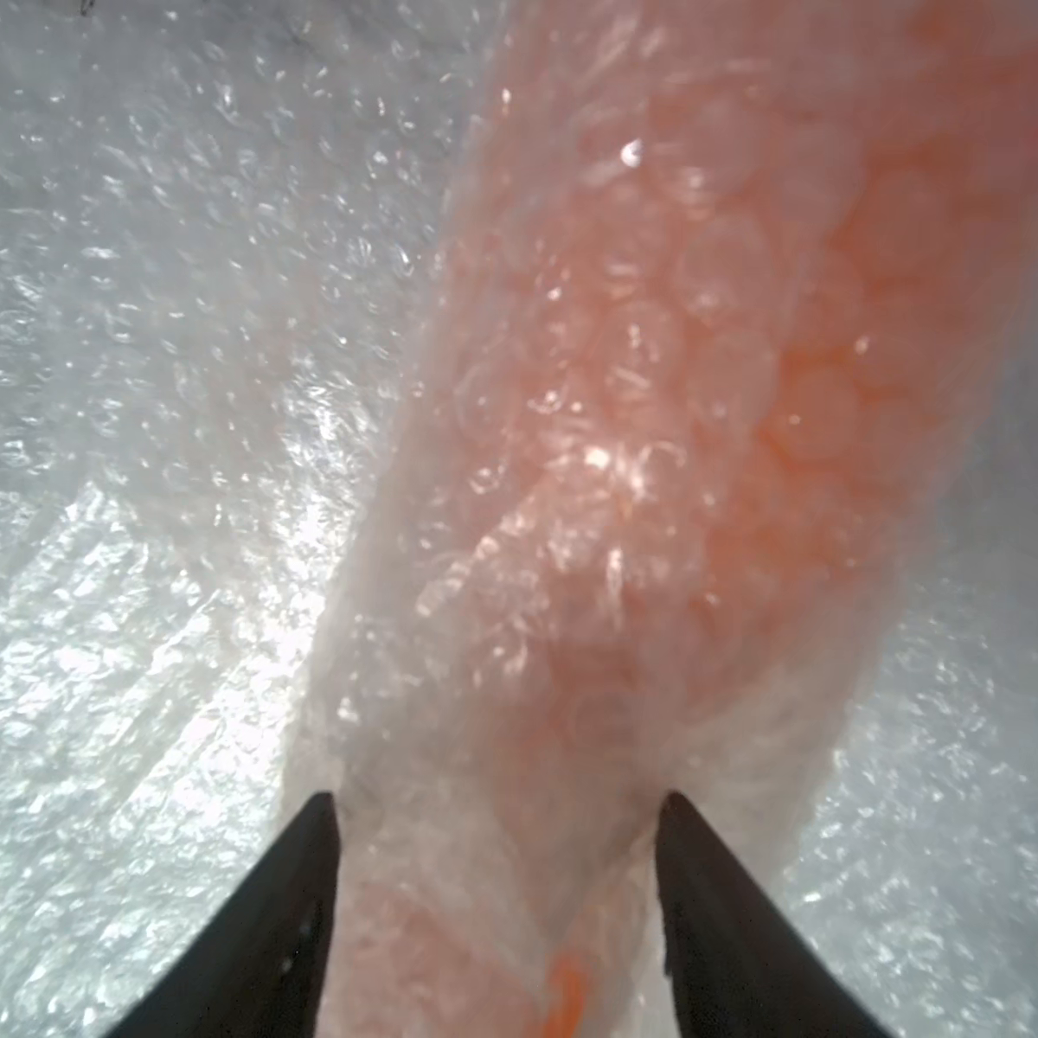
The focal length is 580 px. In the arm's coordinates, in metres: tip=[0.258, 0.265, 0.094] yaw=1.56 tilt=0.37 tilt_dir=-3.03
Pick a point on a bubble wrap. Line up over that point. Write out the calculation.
Bubble wrap: pixel (62, 391)
Going straight down, the gripper lands at: (513, 684)
Gap right in the image ~ -0.122 m
Gap up in the image ~ 0.071 m
Image right, in the arm's axes = (cos(yaw), sin(yaw)) = (cos(1.56), sin(1.56)) = (0.011, 1.000)
Image up, in the arm's axes = (-sin(yaw), cos(yaw)) = (-1.000, 0.011)
Move = gap right * image right + gap up * image up = -0.122 * (0.011, 1.000) + 0.071 * (-1.000, 0.011) = (-0.072, -0.121) m
Goal = tip + move = (0.258, 0.265) + (-0.072, -0.121) = (0.186, 0.144) m
Length of the move = sqrt((-0.072)**2 + (-0.121)**2) = 0.141 m
Lined up before the move (within 0.02 m)? 0.141 >= 0.02, so no
